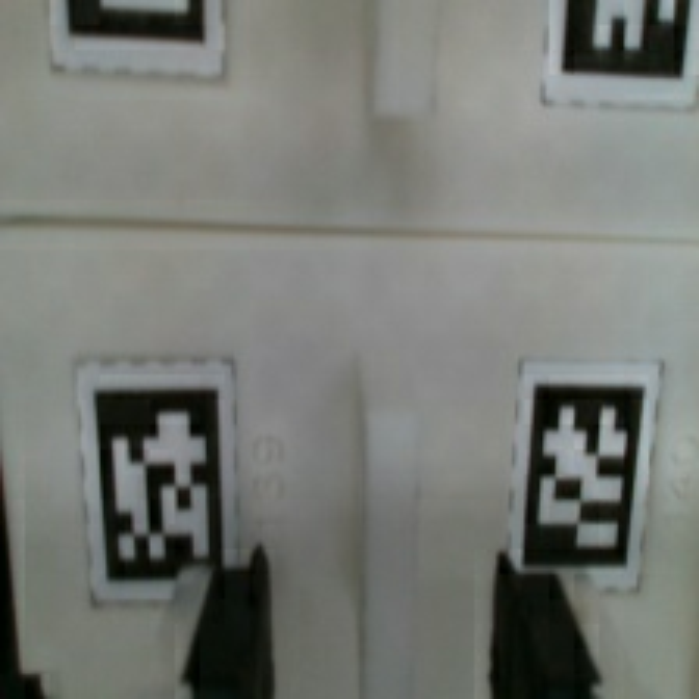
Prompt: In this picture, how far from the camera is pixel <223, 126>? Give it in mm. No need to be exact.
Response: 75 mm.

Prompt: How far off is pixel <591, 191> from whoever took this picture? Give it in mm. No need to be exact.
Response: 79 mm.

Prompt: Say the depth of pixel <204, 528>. Give it in mm. No need to be exact.
Response: 84 mm.

Prompt: Can you estimate how far pixel <254, 48> is from pixel <591, 191>? Give it in mm. No need to be exact.
Response: 54 mm.

Prompt: I'd like to know the distance between pixel <588, 351> and pixel <204, 528>. Give it in mm. No need to be exact.
Response: 67 mm.

Prompt: What depth does the camera see pixel <232, 288> at? Give it in mm. No need to be exact.
Response: 78 mm.

Prompt: the depth at pixel <522, 76>? Give it in mm. No need to be exact.
Response: 76 mm.

